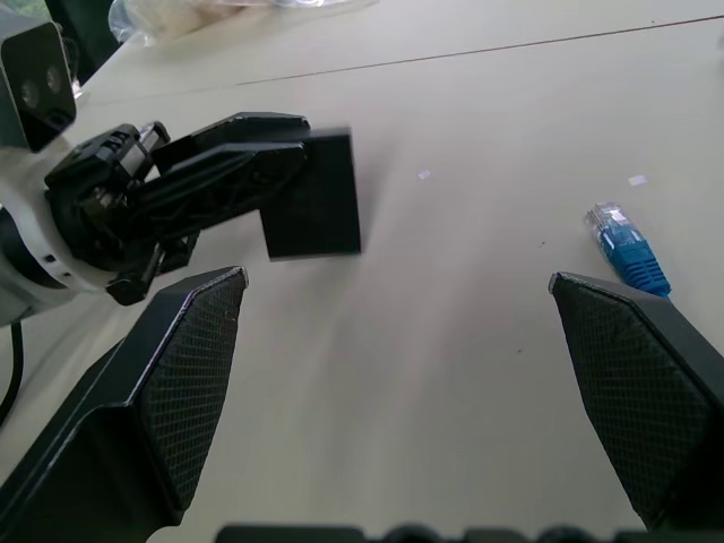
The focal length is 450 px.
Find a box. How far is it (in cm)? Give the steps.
Position in the image: (310, 191)
Edge pixels: (274, 197), (356, 190)
Apparent size = sqrt((356 - 274)**2 + (197 - 190)**2) = 82 px
Actual size ~ 3.4 cm
Depth = focal length * actual size / apparent size = 450 * 3.4 / 82 = 18.7 cm
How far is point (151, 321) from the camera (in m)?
0.071
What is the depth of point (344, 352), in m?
0.199
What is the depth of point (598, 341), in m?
0.083
